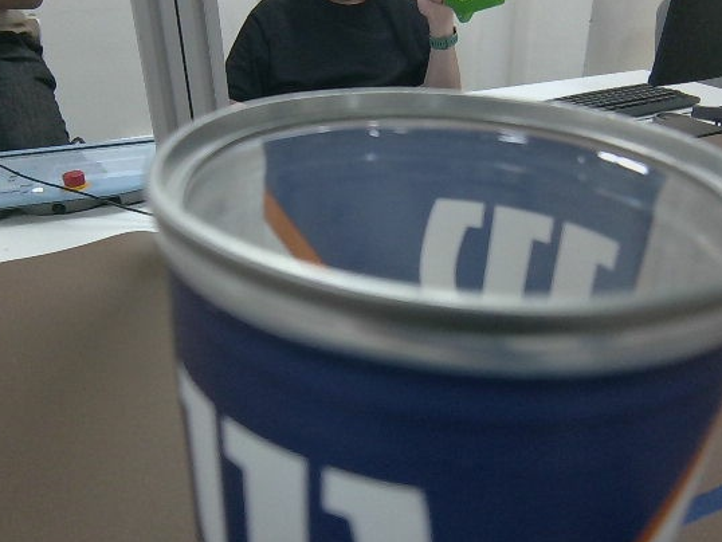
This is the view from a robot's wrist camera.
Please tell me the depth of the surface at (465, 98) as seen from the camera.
19.9 centimeters from the camera.
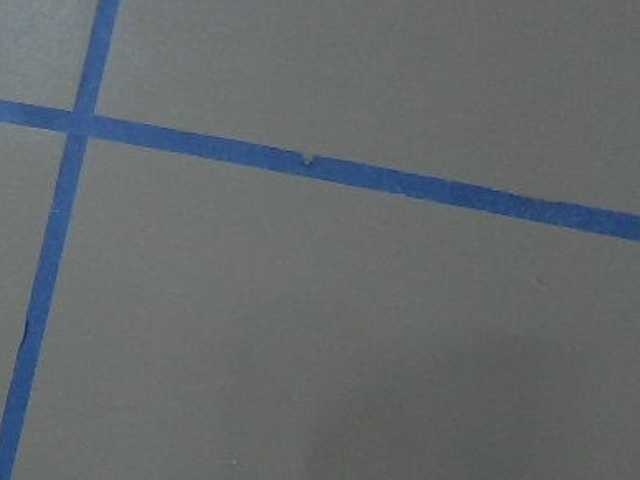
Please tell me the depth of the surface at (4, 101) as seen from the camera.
34.3 centimeters from the camera.
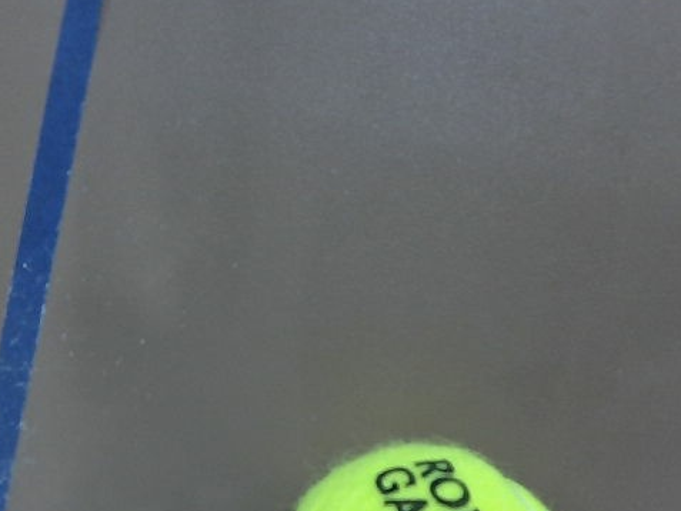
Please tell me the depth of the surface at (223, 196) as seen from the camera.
17.3 centimeters from the camera.
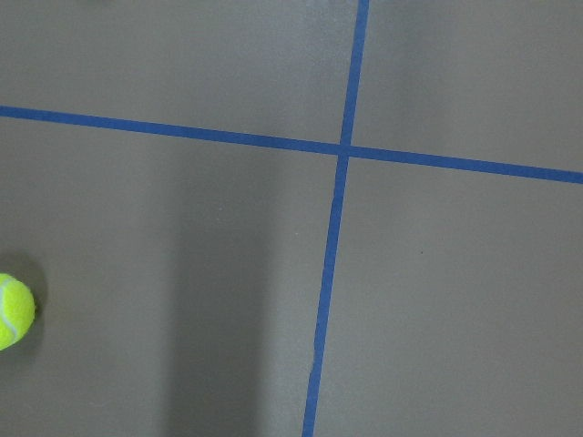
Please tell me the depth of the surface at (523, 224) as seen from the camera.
38.2 centimeters from the camera.
